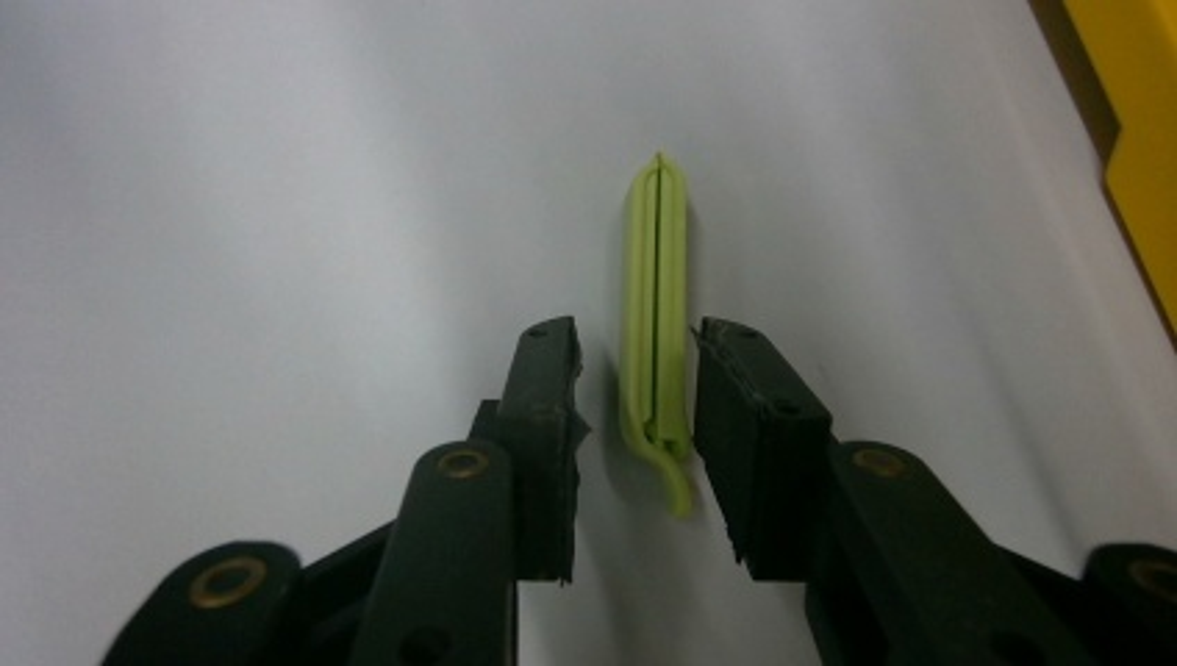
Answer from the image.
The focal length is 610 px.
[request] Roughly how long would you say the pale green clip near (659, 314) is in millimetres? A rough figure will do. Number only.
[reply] 56
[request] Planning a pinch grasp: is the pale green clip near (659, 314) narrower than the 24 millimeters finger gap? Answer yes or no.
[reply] yes
